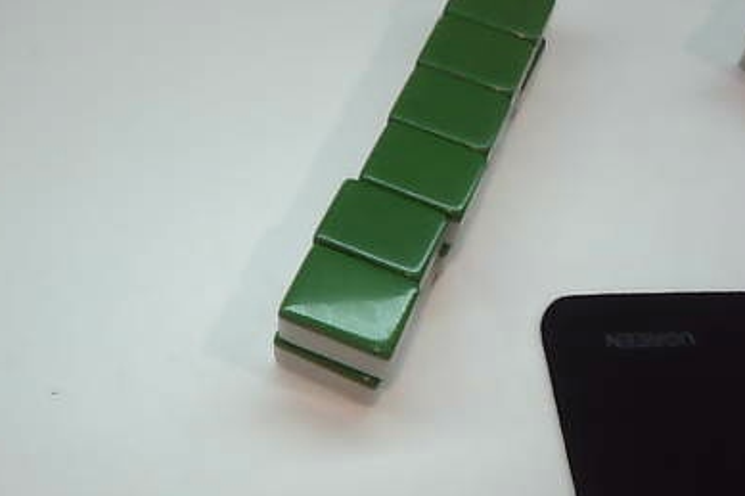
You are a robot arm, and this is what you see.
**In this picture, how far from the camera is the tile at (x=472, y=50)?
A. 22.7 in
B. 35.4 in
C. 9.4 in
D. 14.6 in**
D

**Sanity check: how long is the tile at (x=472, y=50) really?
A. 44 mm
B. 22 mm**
A

